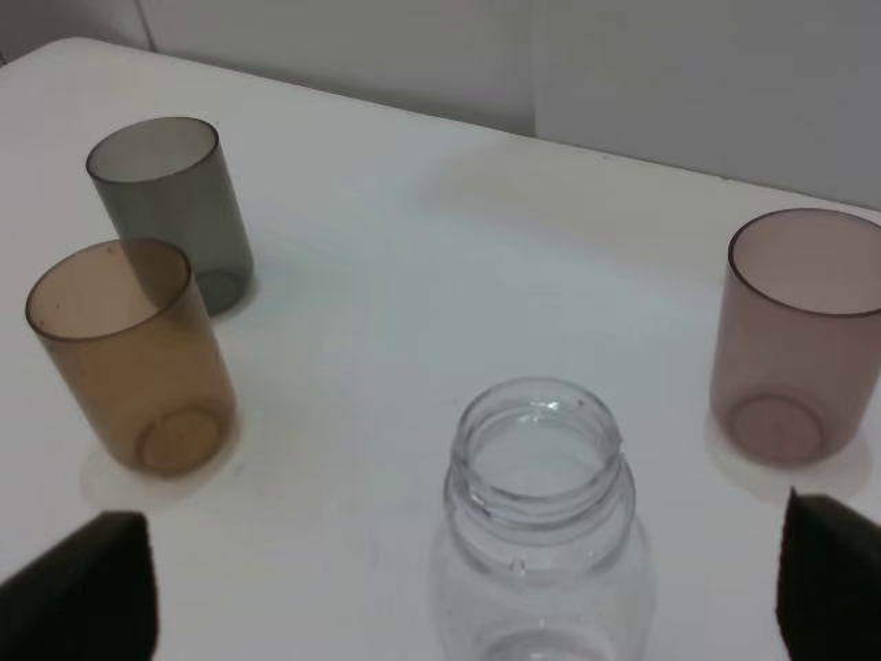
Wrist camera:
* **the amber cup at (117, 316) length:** 112 millimetres.
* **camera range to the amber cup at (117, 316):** 396 millimetres.
